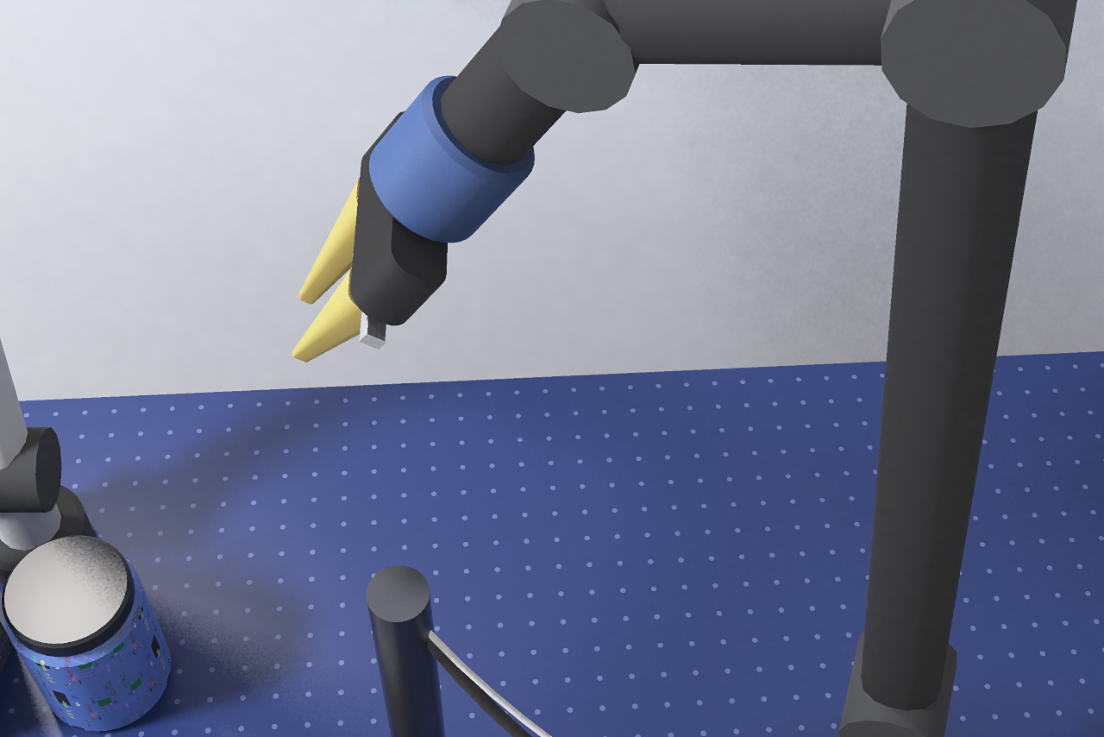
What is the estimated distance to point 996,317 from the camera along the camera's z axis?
0.557 metres

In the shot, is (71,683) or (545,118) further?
(71,683)

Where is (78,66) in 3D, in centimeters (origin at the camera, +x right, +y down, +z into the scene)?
(-39.0, -24.8, 128.1)

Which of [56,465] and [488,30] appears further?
[488,30]

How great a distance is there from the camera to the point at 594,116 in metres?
1.366

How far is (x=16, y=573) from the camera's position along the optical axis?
91.5 centimetres

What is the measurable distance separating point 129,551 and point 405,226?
0.518 meters

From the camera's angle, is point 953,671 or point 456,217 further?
point 953,671

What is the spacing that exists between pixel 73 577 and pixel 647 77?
66.6 cm

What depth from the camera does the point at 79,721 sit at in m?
0.964

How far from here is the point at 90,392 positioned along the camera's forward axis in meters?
1.642

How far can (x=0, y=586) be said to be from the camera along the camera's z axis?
1.041m

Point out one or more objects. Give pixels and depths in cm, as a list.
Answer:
- jar (86, 633): 89.3 cm

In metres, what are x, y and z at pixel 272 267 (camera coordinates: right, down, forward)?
(-0.270, -0.097, 1.500)

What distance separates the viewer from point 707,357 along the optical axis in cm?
166.5

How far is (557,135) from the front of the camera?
1381mm

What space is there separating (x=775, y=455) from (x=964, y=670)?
19.9 centimetres

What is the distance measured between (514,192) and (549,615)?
52.0 centimetres
